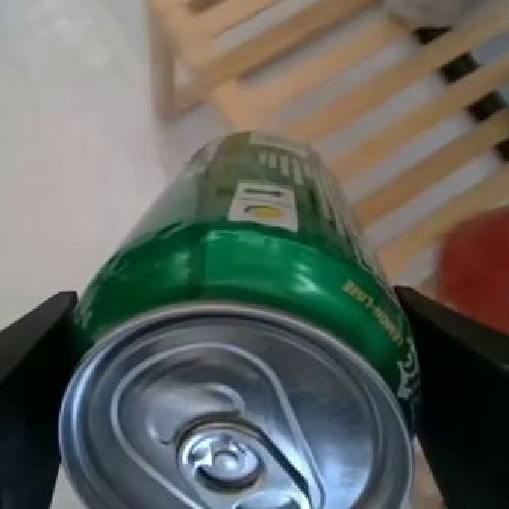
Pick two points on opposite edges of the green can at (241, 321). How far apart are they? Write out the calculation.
True span: about 5.6 cm
Opposite edges: (73, 321), (408, 321)
Span in pixels = 408 - 73 = 335 px
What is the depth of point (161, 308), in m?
0.07
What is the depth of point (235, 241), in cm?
7.9
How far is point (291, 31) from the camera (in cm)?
27.8
